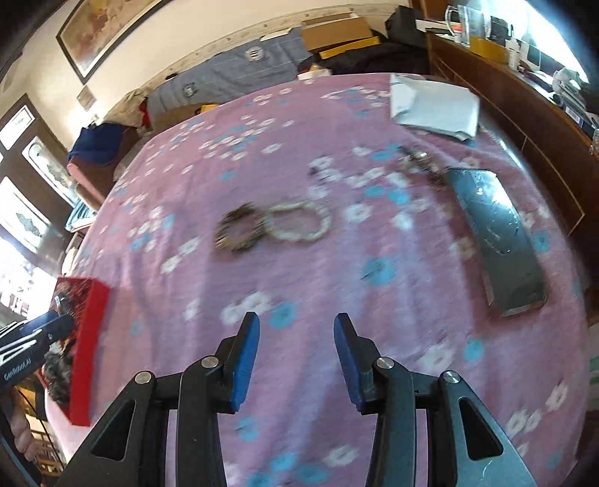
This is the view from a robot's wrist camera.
In the comparison between pixel (286, 87) and pixel (236, 322), the closer to the camera is pixel (236, 322).
Between pixel (321, 279) and pixel (332, 87), the distance is 41.8 centimetres.
From the lens, pixel (321, 279) is about 18.7 centimetres away.
Pixel (391, 138) sits 25.1 centimetres from the camera.
From where the picture was taken, pixel (401, 328) is about 15.0 centimetres away.
Measured in 3D, the distance from pixel (186, 382) to pixel (391, 138) is 31.7 centimetres.
Compared with pixel (186, 382), pixel (332, 87) is farther from the lens by 31.1 centimetres.
